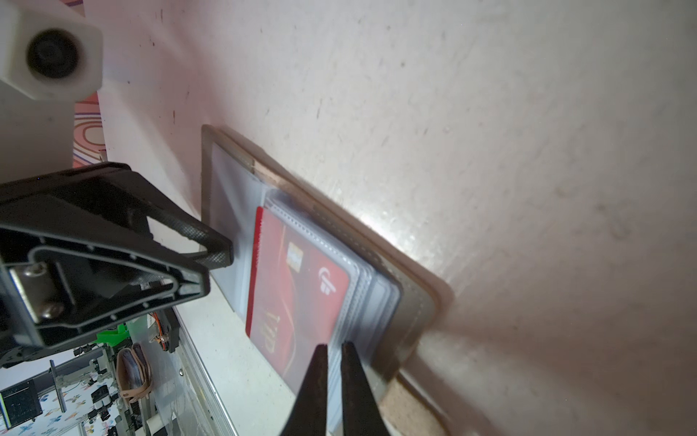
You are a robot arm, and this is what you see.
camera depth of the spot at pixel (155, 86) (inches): 8.1
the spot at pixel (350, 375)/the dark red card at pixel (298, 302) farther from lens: dark red card at pixel (298, 302)
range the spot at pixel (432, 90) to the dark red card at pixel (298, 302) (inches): 3.5
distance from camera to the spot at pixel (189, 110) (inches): 6.7
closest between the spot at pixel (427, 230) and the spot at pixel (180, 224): spot at pixel (427, 230)
